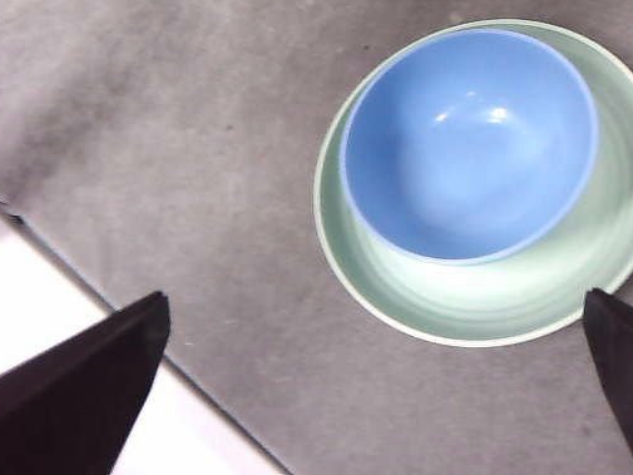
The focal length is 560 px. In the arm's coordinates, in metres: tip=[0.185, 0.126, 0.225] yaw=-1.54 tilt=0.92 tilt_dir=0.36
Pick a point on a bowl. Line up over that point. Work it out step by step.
Bowl: pixel (470, 143)
Going straight down, the gripper lands at: (530, 402)
Offset right in the image: about -0.015 m
Offset up in the image: about 0.150 m
Image right, in the arm's axes = (cos(yaw), sin(yaw)) = (cos(-1.54), sin(-1.54)) = (0.031, -1.000)
Image up, in the arm's axes = (-sin(yaw), cos(yaw)) = (1.000, 0.031)
Move = offset right * image right + offset up * image up = -0.015 * (0.031, -1.000) + 0.150 * (1.000, 0.031) = (0.150, 0.020) m
Goal = tip + move = (0.185, 0.126) + (0.150, 0.020) = (0.335, 0.146) m
Length of the move = sqrt(0.150^2 + 0.020^2) = 0.151 m
Lined up to begin with (within 0.02 m)? 0.151 >= 0.02, so no
